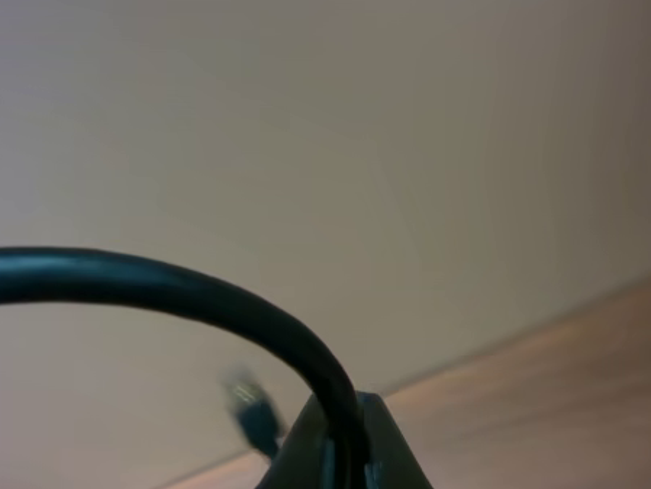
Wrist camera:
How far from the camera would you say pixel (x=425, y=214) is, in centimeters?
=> 47.9
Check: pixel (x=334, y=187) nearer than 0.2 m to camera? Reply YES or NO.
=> NO
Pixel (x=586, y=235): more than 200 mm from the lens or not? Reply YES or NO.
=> YES
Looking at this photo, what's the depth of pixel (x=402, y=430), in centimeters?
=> 61.1
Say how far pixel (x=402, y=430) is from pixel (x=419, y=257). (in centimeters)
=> 24.9
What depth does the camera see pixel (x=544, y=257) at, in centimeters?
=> 51.8
